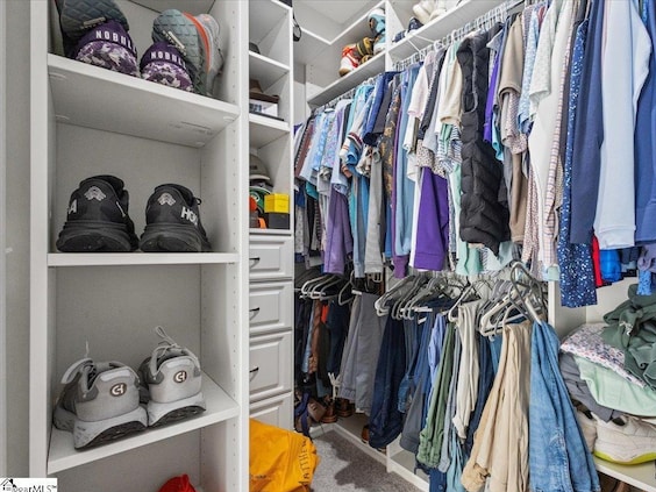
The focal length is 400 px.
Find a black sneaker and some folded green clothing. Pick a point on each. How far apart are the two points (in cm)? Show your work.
Black sneaker: pixel (98, 218), depth ≈ 67.1 cm
Folded green clothing: pixel (621, 391), depth ≈ 91.9 cm
Offset in the image plane ≈ 109.1 cm
Depth offset = 91.9 − 67.1 = 24.8 cm
Total distance = √(offset in the image plane² + depth offset²) = √(109.1² + 24.8²) = 111.9 cm
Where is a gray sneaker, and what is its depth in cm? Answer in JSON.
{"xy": [171, 383], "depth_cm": 72.0}
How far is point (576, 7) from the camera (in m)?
0.883
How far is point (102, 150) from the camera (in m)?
0.856
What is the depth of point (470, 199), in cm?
100.7
